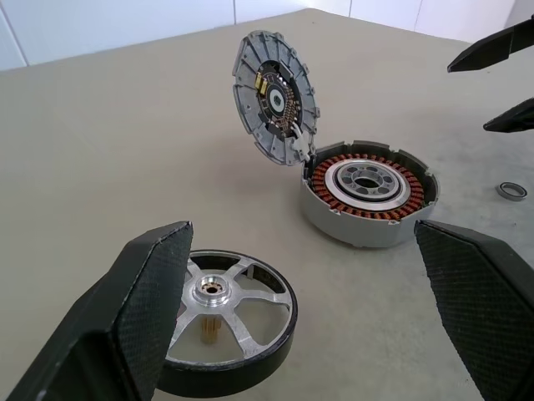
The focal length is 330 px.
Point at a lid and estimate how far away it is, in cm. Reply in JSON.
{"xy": [273, 91], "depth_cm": 22.4}
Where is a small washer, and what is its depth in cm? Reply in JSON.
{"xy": [511, 191], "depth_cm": 26.0}
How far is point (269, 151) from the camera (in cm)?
21.6
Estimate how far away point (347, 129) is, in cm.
32.9
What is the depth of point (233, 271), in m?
0.171
